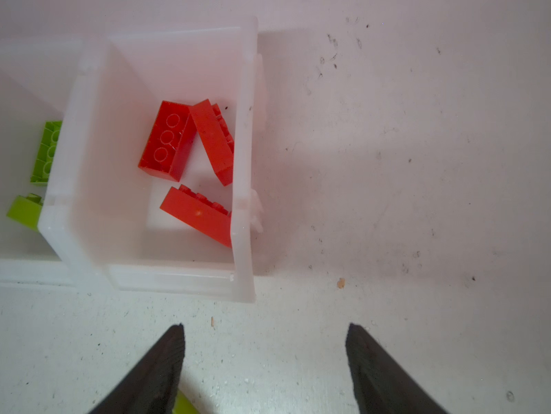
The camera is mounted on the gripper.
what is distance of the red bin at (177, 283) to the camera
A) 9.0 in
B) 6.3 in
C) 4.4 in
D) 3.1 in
B)
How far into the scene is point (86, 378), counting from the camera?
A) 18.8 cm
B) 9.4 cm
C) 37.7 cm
A)
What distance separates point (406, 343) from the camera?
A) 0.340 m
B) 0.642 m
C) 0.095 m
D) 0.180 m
D)
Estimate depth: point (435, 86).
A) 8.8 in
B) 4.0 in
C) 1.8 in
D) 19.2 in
A)
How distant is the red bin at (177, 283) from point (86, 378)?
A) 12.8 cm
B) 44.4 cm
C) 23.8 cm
A)
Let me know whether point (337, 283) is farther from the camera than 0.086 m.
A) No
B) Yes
B)
